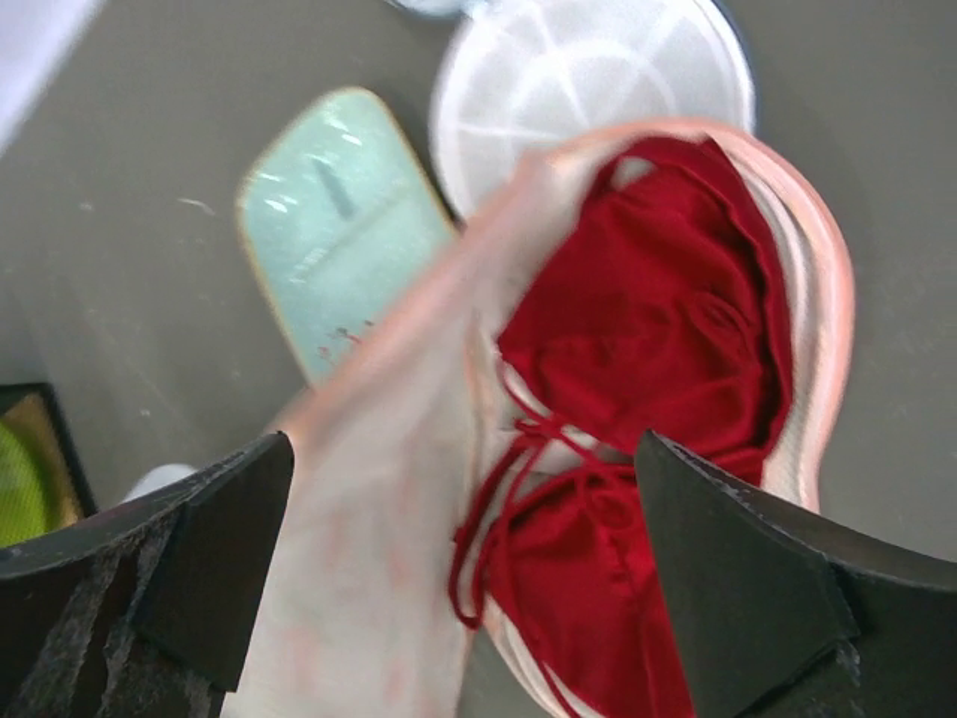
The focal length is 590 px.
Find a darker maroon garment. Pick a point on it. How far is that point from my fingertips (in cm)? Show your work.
Where the fingertips would meet: at (463, 443), depth ≈ 14.9 cm
Darker maroon garment: at (652, 325), depth ≈ 27.9 cm
Forward = object depth − fingertip depth = 27.9 − 14.9 = 13.0 cm
Right of the fingertips ≈ 8.7 cm
Down from the fingertips ≈ -3.9 cm
Straight-line distance = √(forward² + right² + down²) = √(13.0² + 8.7² + (-3.9)²) = 16.1 cm
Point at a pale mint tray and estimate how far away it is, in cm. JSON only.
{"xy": [344, 220], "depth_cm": 37.5}
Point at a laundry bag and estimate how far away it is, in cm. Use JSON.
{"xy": [404, 433], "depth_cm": 27.5}
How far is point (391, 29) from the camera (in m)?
0.362
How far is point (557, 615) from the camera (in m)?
0.303
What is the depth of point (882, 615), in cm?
6.1
